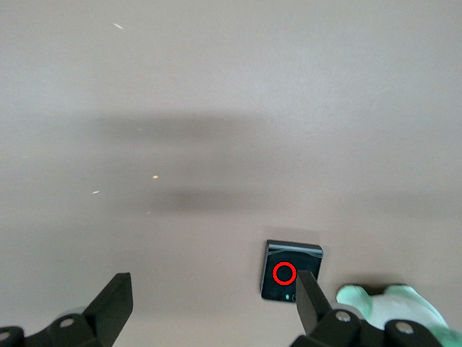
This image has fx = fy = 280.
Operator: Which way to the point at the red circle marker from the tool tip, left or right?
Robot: Right for the point at the red circle marker.
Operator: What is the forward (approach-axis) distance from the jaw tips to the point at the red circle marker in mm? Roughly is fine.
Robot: The point at the red circle marker: 193 mm.
